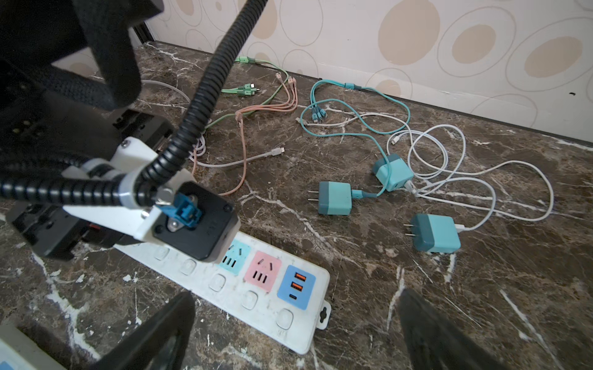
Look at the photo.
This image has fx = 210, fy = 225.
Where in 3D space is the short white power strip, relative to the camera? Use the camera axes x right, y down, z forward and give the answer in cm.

-3.5, 10.7, 23.0

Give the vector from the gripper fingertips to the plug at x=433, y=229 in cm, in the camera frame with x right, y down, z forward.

17.3, 0.4, 16.5

